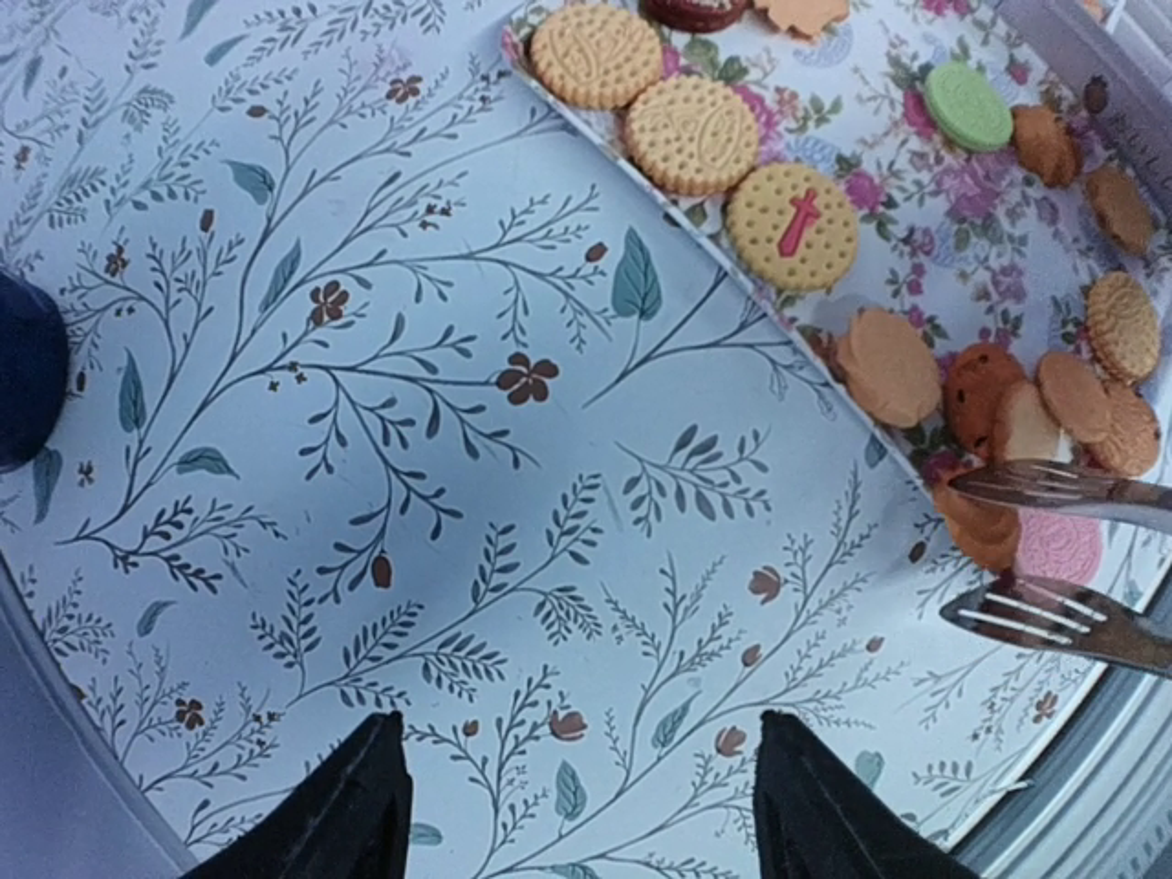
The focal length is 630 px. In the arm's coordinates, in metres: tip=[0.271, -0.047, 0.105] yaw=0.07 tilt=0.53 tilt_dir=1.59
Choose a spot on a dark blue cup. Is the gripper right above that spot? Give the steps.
Dark blue cup: pixel (43, 392)
Where the gripper would land: (574, 617)
Gap right in the image ≈ -0.208 m
Gap up in the image ≈ 0.075 m
Image right, in the arm's axes = (cos(yaw), sin(yaw)) = (cos(0.07), sin(0.07)) = (0.998, 0.070)
Image up, in the arm's axes = (-sin(yaw), cos(yaw)) = (-0.070, 0.998)
Move = gap right × image right + gap up × image up = -0.208 × (0.998, 0.070) + 0.075 × (-0.070, 0.998) = (-0.213, 0.060) m
New position = tip + move = (0.271, -0.047) + (-0.213, 0.060) = (0.058, 0.013) m
Length of the move = √((-0.213)² + 0.060²) = 0.221 m
Lined up (within 0.02 m)? 0.221 ≥ 0.02, so no
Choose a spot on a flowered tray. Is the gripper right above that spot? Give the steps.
Flowered tray: pixel (986, 255)
Where the gripper would land: (574, 617)
Gap right in the image ≈ 0.165 m
Gap up in the image ≈ 0.131 m
Image right, in the arm's axes = (cos(yaw), sin(yaw)) = (cos(0.07), sin(0.07)) = (0.998, 0.070)
Image up, in the arm's axes = (-sin(yaw), cos(yaw)) = (-0.070, 0.998)
Move = gap right × image right + gap up × image up = 0.165 × (0.998, 0.070) + 0.131 × (-0.070, 0.998) = (0.155, 0.142) m
New position = tip + move = (0.271, -0.047) + (0.155, 0.142) = (0.426, 0.095) m
Length of the move = √(0.155² + 0.142²) = 0.210 m
Lined up (within 0.02 m)? 0.210 ≥ 0.02, so no
